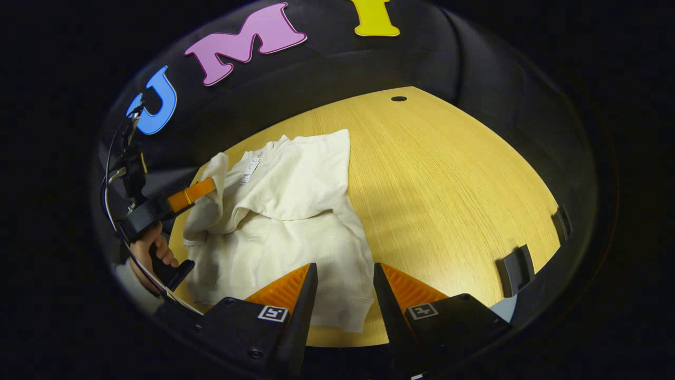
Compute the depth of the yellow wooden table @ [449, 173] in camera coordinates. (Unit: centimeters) About 24.7 centimeters from the camera.
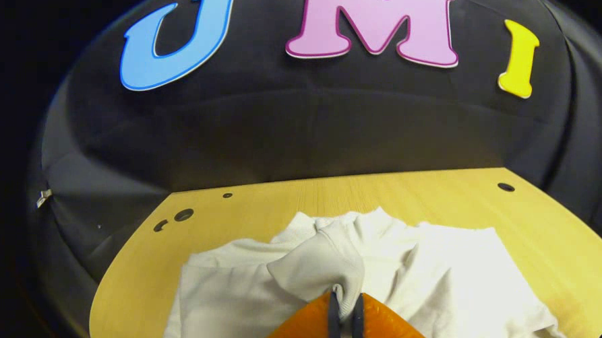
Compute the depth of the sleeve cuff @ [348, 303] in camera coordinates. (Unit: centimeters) About 10.4 centimeters from the camera.
